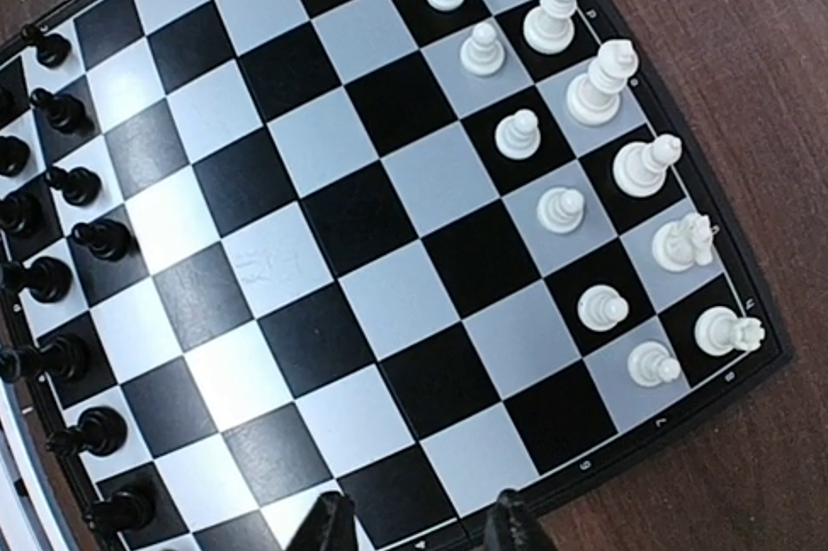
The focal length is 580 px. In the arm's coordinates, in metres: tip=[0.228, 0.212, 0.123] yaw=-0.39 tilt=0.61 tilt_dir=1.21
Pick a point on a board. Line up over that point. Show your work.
Board: pixel (339, 305)
Where the gripper would land: (425, 424)
Gap right in the image: about -0.029 m
Gap up in the image: about 0.042 m
Image right, in the arm's axes = (cos(yaw), sin(yaw)) = (cos(-0.39), sin(-0.39)) = (0.925, -0.380)
Image up, in the arm's axes = (-sin(yaw), cos(yaw)) = (0.380, 0.925)
Move = gap right * image right + gap up * image up = -0.029 * (0.925, -0.380) + 0.042 * (0.380, 0.925) = (-0.011, 0.050) m
Goal = tip + move = (0.228, 0.212) + (-0.011, 0.050) = (0.217, 0.262) m
Distance to move = sqrt((-0.011)^2 + 0.050^2) = 0.051 m
Lined up before moving (within 0.02 m)? 0.051 >= 0.02, so no
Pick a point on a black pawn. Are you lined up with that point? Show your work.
Black pawn: pixel (51, 48)
Where the gripper would land: (425, 424)
Gap right in the image: about -0.159 m
Gap up in the image: about 0.149 m
Image right, in the arm's axes = (cos(yaw), sin(yaw)) = (cos(-0.39), sin(-0.39)) = (0.925, -0.380)
Image up, in the arm's axes = (-sin(yaw), cos(yaw)) = (0.380, 0.925)
Move = gap right * image right + gap up * image up = -0.159 * (0.925, -0.380) + 0.149 * (0.380, 0.925) = (-0.090, 0.198) m
Goal = tip + move = (0.228, 0.212) + (-0.090, 0.198) = (0.138, 0.410) m
Distance to move = sqrt((-0.090)^2 + 0.198^2) = 0.217 m
Lined up (within 0.02 m)? 0.217 >= 0.02, so no
